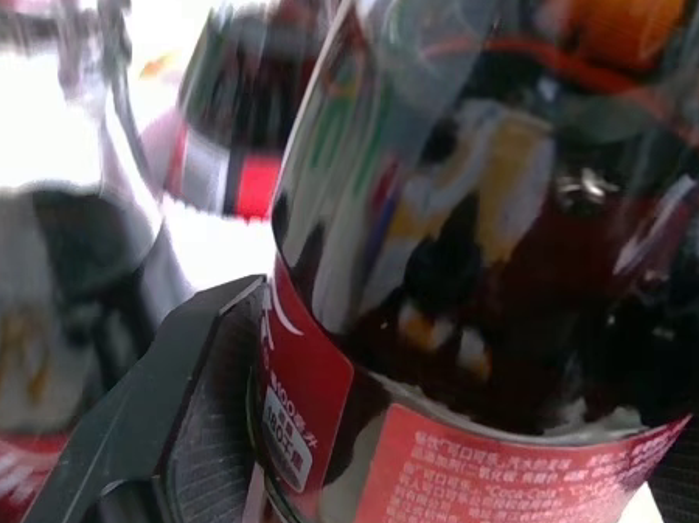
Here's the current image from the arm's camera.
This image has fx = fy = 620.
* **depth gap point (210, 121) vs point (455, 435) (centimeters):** 11.4
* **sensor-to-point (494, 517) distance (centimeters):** 6.3
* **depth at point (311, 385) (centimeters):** 6.6
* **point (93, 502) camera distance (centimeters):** 5.9
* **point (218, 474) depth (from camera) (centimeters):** 7.1
